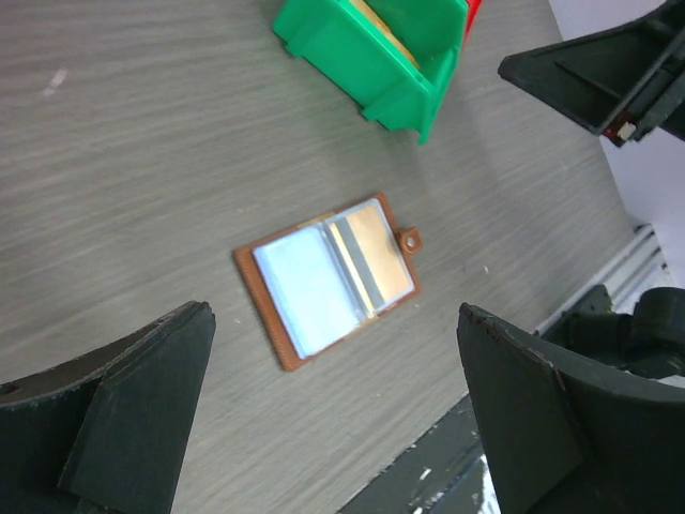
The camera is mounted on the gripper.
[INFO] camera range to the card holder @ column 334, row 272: 35.6 cm
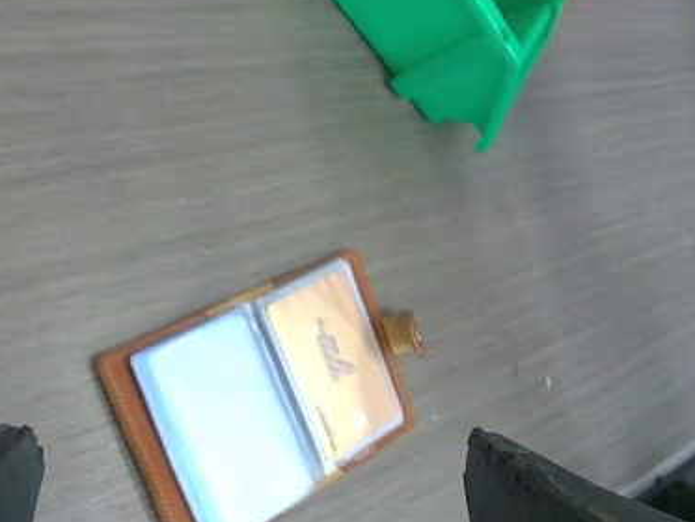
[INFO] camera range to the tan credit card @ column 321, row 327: 36.7 cm
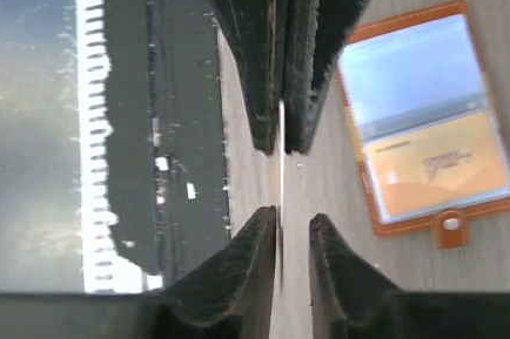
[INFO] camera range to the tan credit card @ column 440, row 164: 32.3 cm
